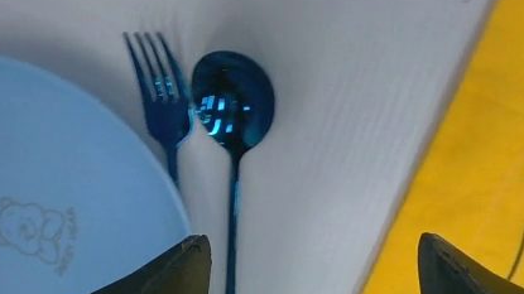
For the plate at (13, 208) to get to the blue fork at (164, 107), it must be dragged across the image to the right.
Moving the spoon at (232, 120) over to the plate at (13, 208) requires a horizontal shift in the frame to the left.
